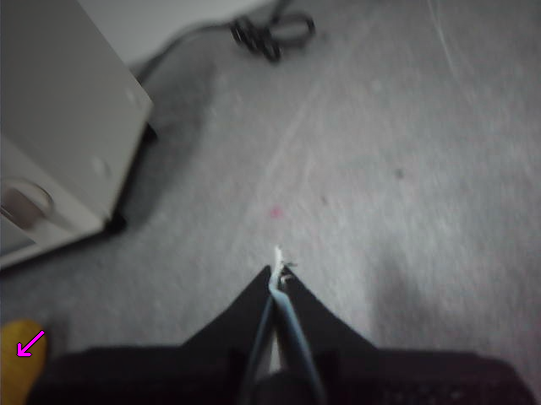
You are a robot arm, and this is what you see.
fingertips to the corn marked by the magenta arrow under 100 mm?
No
